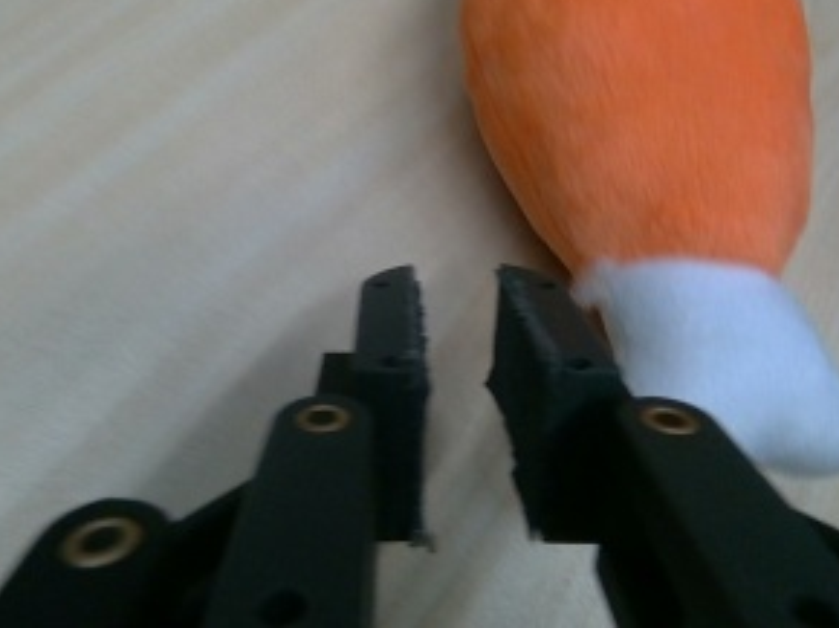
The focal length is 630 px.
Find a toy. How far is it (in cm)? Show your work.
Pixel: (640, 94)
Edge pixels: (530, 221), (808, 181)
Apparent span = sqrt((808 - 530)^2 + (221 - 181)^2) = 281 px
True span: about 5.5 cm
Depth = focal length * true span / apparent span = 630 * 5.5 / 281 = 12.3 cm
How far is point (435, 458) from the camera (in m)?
0.124
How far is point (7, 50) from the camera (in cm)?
14.5
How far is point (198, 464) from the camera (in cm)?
11.6
